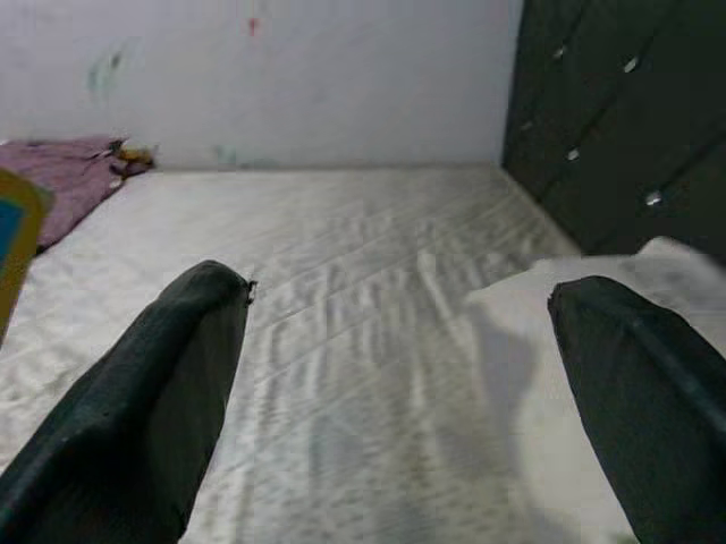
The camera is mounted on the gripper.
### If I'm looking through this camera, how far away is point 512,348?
The range from the camera to point 512,348 is 53.7 centimeters.

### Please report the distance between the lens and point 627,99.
The z-distance from the camera to point 627,99 is 77.4 centimeters.

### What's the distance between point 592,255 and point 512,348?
The direct distance between point 592,255 and point 512,348 works out to 45.9 centimeters.

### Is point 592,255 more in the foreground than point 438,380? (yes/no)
no

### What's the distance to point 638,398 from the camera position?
The depth of point 638,398 is 7.3 centimeters.

